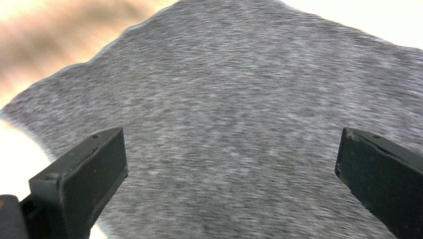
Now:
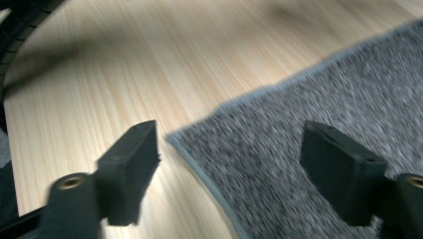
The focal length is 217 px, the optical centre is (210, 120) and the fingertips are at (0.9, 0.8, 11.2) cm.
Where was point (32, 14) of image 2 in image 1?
out of view
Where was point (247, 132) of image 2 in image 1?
[60, 99]
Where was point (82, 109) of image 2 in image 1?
out of view
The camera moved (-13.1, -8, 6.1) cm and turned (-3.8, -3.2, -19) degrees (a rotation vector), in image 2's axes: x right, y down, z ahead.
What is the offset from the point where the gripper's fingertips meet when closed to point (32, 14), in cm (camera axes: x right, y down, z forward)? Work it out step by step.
In image 1: out of view, so can't triangulate
Estimated depth: about 13.3 cm
Right of the camera = (x - centre x) * depth / focal length = (32 - 210) * 13.3 / 217 = -10.9 cm
Down from the camera = (y - centre y) * depth / focal length = (14 - 120) * 13.3 / 217 = -6.5 cm
Offset = (right, down, depth) - fingertips = (-10.9, -6.5, 13.3) - (0.9, 0.8, 11.2) = (-11.8, -7.3, 2.1) cm
Would closing now pinch that exact spot? no
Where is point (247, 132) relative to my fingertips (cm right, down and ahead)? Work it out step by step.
In image 1: (60, 99)
Lens distortion: small
With the camera's turn undone = (60, 99) rotated by (3.8, 3.2, 19) degrees = (92, 41)
Disparity in x = 92 - 247 = -155 px
Pixels from centre = 92 - 210 = -118 px
Depth = (focal length * move right - pixels from centre * move ahead) / disparity = (217 * (-13.1) - (-118) * 6.1) / (-155) = (-2842.7 - (-719.8)) / (-155) = -2122.9 / (-155) = 13.7 cm
Right of the camera = (x - centre x) * depth / focal length = (247 - 210) * 13.7 / 217 = 2.3 cm
Down from the camera = (y - centre y) * depth / focal length = (132 - 120) * 13.7 / 217 = 0.8 cm
Offset = (right, down, depth) - fingertips = (2.3, 0.8, 13.7) - (0.9, 0.8, 11.2) = (1.4, 0.0, 2.5) cm
Would closing now pinch that exact spot? no
